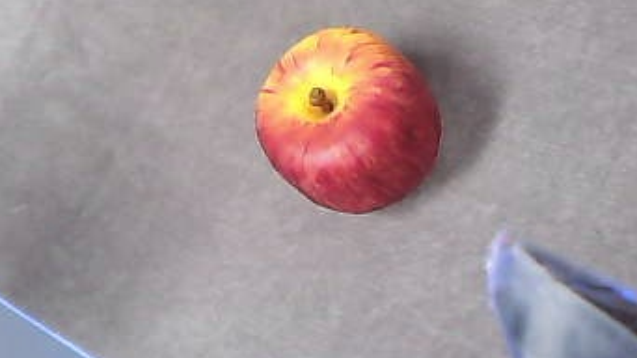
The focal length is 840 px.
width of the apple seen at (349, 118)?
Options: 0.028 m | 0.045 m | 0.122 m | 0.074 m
0.074 m
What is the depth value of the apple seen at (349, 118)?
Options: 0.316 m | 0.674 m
0.316 m
